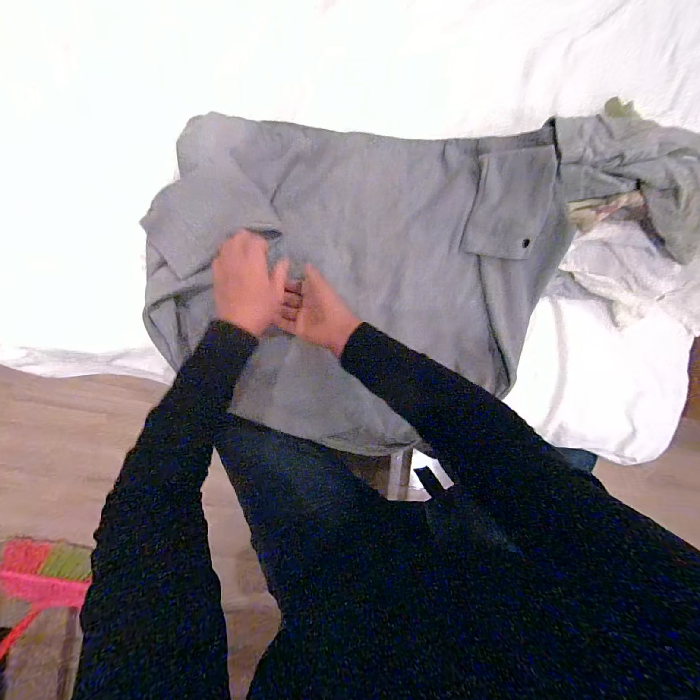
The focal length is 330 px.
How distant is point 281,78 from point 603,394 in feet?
2.838

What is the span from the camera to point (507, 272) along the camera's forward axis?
539 mm

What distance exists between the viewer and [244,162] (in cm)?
46.1

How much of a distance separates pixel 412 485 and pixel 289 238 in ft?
1.323

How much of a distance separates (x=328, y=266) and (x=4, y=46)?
528 millimetres

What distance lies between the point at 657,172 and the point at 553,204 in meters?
0.120

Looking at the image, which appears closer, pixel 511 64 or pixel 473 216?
pixel 473 216

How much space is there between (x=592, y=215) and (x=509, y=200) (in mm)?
115

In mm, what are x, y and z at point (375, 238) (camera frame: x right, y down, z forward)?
(41, -178, 528)

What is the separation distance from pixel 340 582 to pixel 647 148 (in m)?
0.726

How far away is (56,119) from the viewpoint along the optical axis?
19.69 inches

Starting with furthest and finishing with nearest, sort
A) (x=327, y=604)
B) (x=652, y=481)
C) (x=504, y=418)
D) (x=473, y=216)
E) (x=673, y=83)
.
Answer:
(x=652, y=481)
(x=673, y=83)
(x=473, y=216)
(x=327, y=604)
(x=504, y=418)

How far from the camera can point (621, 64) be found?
23.75 inches

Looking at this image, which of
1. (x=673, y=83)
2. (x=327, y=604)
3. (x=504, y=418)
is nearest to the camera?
(x=504, y=418)

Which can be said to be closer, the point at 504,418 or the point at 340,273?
the point at 504,418

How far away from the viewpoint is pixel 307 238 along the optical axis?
0.503 metres

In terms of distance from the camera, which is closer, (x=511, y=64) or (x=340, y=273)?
(x=340, y=273)

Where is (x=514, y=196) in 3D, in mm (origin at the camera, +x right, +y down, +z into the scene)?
(249, -233, 505)

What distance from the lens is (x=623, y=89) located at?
0.583 meters

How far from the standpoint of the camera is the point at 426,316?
538 millimetres

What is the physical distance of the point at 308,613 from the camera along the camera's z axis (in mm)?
467

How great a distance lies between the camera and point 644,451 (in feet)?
1.945

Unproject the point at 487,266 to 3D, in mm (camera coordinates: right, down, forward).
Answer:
(223, -135, 542)
